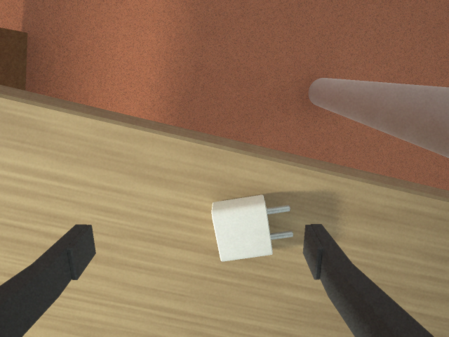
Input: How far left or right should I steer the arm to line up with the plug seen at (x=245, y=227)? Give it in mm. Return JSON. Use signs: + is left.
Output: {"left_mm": -23}
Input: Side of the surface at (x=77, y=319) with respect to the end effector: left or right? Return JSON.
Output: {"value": "left"}
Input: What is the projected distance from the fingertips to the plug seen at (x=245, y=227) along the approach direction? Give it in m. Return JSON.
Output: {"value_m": 0.064}
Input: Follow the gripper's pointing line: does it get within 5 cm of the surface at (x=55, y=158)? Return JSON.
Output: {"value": false}
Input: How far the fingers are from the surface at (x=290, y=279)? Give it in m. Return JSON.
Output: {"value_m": 0.133}
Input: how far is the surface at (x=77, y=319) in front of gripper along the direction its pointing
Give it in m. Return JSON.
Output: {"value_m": 0.086}
